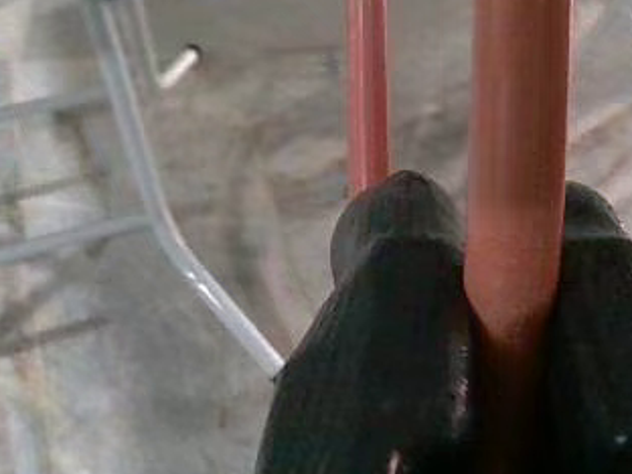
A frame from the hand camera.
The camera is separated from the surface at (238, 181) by 115.2 cm.
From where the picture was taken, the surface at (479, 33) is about 6.4 cm away.
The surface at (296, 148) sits 118.3 cm from the camera.
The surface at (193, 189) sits 114.9 cm from the camera.
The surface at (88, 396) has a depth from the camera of 98.1 cm.
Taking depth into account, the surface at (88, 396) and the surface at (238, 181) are 34.2 cm apart.
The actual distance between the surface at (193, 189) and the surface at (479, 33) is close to 110.1 cm.
